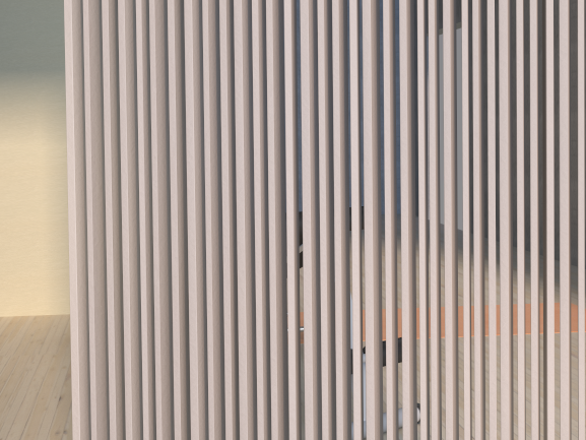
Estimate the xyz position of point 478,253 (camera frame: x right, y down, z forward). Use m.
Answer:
(0.34, 0.06, 1.69)

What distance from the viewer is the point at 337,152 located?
163 cm

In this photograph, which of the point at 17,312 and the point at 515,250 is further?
the point at 515,250

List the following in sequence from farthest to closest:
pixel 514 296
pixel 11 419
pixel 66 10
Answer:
pixel 514 296, pixel 11 419, pixel 66 10

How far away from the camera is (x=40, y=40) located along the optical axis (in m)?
4.90

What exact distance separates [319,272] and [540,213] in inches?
232

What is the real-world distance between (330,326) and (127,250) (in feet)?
1.31

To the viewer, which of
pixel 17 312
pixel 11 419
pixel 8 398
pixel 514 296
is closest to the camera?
pixel 11 419

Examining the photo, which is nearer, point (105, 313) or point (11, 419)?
point (105, 313)

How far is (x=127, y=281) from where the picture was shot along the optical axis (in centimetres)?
159

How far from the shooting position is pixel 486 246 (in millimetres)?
7824

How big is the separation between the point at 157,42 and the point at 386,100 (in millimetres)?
425

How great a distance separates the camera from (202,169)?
162 cm

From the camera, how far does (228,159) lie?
5.24 ft

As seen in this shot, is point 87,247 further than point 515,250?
No

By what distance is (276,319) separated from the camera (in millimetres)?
1643

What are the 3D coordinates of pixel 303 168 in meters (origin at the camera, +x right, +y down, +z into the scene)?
(0.02, -0.09, 1.63)

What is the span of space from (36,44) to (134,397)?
370cm

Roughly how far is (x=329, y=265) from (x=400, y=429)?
1.64m

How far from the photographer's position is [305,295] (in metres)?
1.65

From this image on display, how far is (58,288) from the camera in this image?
5054mm

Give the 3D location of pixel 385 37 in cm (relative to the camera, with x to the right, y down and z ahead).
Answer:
(17, -33, 163)

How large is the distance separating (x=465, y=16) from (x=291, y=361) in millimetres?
703
